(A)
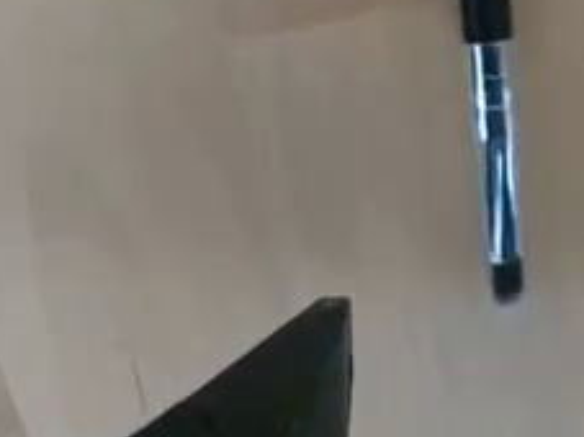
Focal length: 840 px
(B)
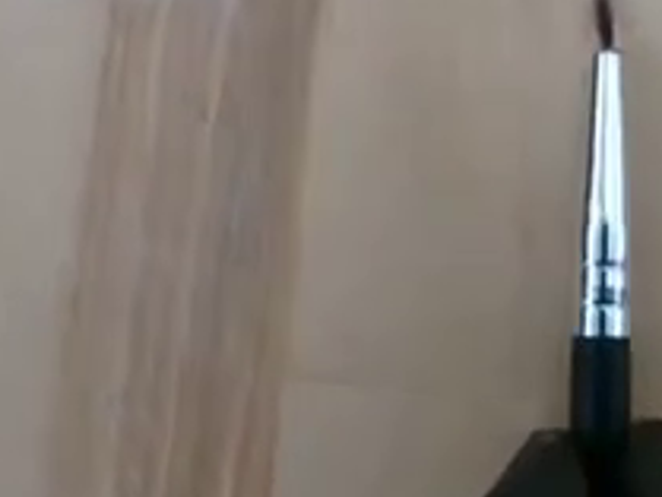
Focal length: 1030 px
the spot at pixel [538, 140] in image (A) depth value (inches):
4
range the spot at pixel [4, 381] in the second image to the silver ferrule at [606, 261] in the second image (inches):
2
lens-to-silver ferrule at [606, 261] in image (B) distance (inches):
4
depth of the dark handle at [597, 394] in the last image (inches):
4
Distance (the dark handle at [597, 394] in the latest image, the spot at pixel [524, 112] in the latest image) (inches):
1
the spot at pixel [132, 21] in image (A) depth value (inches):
4
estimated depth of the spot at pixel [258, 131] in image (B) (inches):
4
